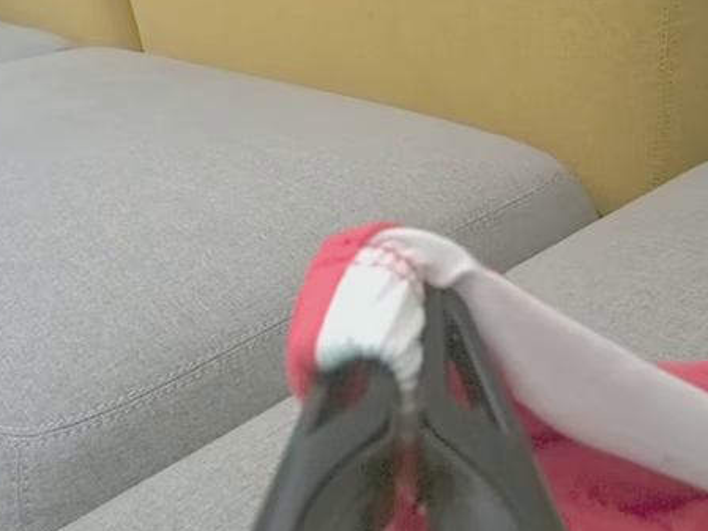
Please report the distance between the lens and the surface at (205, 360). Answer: About 49cm
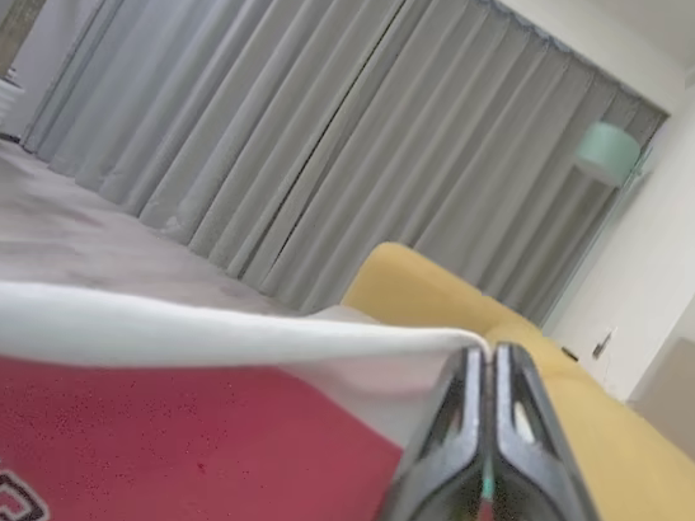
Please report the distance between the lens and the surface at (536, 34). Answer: About 354cm
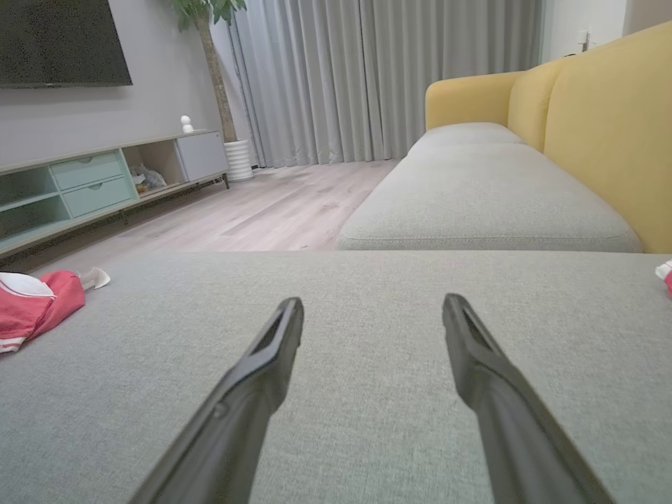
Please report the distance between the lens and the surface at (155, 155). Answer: About 281cm
